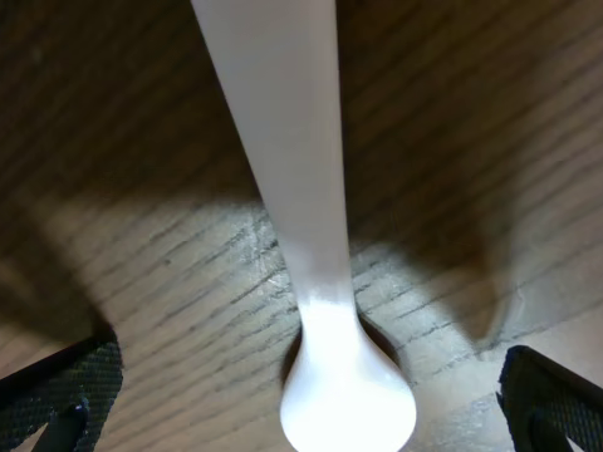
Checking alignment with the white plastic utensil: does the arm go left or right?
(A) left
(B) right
(B)
